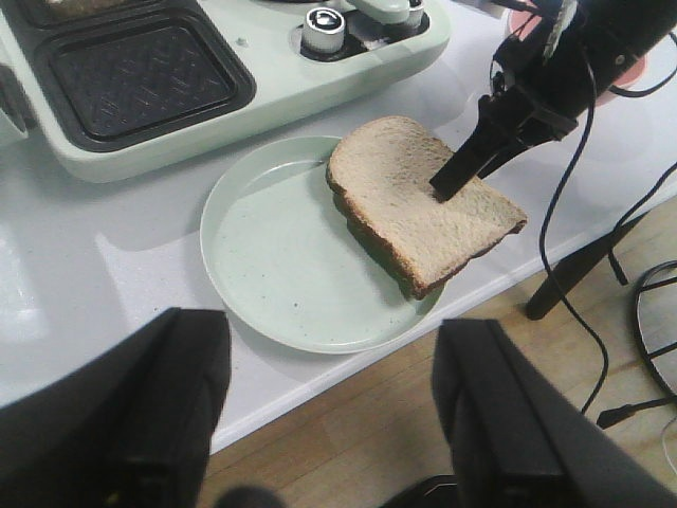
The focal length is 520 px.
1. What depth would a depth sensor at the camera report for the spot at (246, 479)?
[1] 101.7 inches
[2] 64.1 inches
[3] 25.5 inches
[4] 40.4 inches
4
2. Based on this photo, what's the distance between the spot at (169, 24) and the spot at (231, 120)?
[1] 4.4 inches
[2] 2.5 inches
1
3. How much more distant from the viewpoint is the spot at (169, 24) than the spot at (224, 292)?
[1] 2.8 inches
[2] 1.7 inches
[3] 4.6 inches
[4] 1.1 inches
1
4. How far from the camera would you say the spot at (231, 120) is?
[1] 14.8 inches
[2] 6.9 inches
1
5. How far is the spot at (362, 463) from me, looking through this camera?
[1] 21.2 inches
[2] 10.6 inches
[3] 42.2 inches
3
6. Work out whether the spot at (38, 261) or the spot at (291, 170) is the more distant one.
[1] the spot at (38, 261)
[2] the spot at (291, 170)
2
